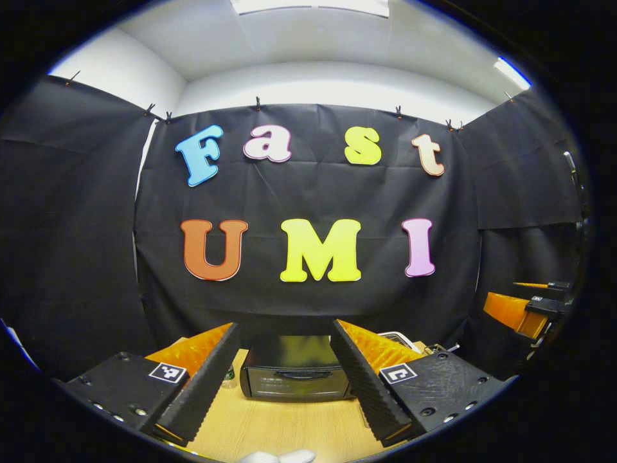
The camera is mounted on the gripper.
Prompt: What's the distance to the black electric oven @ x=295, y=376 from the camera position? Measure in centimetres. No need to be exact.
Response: 36 centimetres

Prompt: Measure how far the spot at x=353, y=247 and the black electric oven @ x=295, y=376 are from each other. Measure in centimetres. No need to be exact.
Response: 63 centimetres

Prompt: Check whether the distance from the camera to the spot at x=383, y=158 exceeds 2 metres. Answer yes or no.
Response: No

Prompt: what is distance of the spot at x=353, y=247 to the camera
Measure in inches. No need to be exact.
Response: 34 inches

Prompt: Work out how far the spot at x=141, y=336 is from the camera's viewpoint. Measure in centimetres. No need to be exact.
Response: 61 centimetres

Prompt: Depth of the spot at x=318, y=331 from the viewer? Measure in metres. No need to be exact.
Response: 0.80 metres

